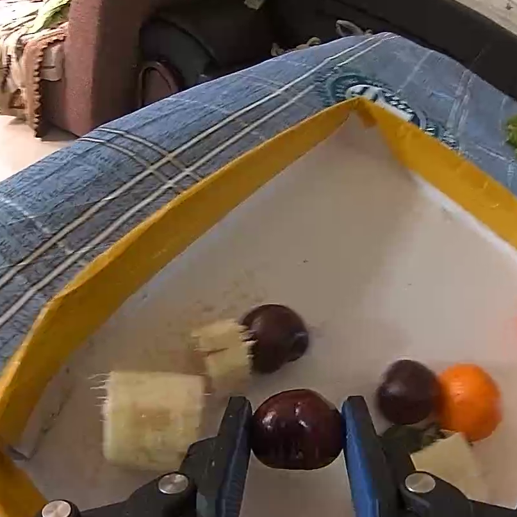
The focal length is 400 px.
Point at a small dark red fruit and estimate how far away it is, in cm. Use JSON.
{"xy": [298, 430], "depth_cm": 10.2}
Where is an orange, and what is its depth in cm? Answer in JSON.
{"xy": [468, 404], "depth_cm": 15.4}
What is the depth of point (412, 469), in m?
0.080
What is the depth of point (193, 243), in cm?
18.1
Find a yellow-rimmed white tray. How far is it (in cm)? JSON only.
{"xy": [397, 251], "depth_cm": 23.5}
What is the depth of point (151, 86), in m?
1.133
